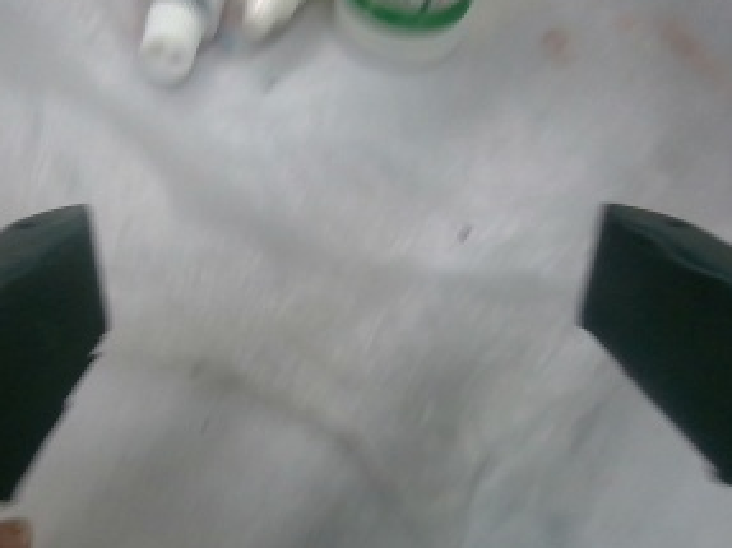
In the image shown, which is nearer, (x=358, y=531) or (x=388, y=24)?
(x=358, y=531)

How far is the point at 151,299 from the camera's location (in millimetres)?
124

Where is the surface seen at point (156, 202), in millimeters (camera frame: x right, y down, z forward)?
(-52, -18, 134)

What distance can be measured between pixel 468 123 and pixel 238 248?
76mm

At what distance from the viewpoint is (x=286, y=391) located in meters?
0.120

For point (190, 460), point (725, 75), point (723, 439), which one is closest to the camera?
point (723, 439)

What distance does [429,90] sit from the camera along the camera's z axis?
0.539ft

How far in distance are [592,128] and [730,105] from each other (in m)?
0.050

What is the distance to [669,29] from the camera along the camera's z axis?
0.194 metres

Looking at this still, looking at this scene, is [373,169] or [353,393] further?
[373,169]

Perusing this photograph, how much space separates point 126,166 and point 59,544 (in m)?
0.087

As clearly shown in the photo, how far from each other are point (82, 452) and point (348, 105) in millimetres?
110

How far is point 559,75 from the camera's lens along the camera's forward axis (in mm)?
176

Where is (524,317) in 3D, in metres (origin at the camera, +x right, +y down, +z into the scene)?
(0.038, 0.010, 0.138)

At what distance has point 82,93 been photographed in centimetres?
14.3

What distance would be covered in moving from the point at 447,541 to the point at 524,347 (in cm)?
4.7

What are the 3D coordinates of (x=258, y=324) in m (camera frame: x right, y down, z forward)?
(-0.025, 0.012, 0.126)

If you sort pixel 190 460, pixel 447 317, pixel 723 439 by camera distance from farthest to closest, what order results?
pixel 447 317, pixel 190 460, pixel 723 439

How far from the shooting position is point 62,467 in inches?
4.17

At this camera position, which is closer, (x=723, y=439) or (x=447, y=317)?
(x=723, y=439)

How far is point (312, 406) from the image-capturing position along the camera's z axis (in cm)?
12.0

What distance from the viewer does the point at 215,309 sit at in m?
0.125

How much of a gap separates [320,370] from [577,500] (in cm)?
6.1
